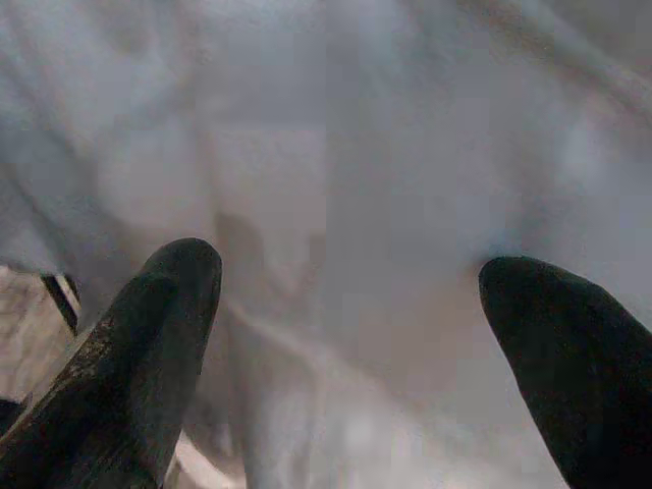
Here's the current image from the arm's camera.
Input: Is the distance from the camera to the spot at (x=140, y=439) smaller than the distance from the camera to the spot at (x=369, y=362)? Return a boolean.
Output: True
Input: Is the distance from the camera to the spot at (x=574, y=347) smaller than the distance from the camera to the spot at (x=595, y=253)? Return a boolean.
Output: True
Input: Quick one: depth of the spot at (x=621, y=267), in cm?
Output: 9 centimeters.
Input: How far is the spot at (x=157, y=252) from where the picture was taken, in cm?
Output: 8 centimeters.
Input: Tell me if the spot at (x=593, y=36) is nearer to the camera than 11 centimeters. Return a boolean.
Output: True
Input: The spot at (x=593, y=36) and the spot at (x=595, y=253): distance, in cm?
Output: 5 centimeters.
